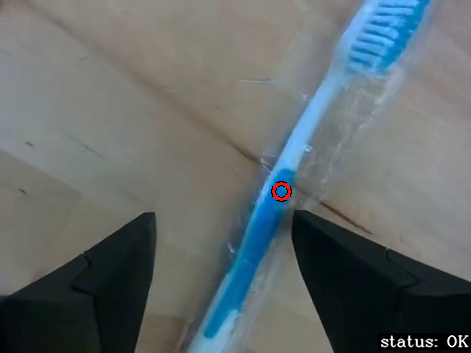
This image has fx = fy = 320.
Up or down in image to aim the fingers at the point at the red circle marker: up
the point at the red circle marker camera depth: 4 inches
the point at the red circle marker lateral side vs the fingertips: right
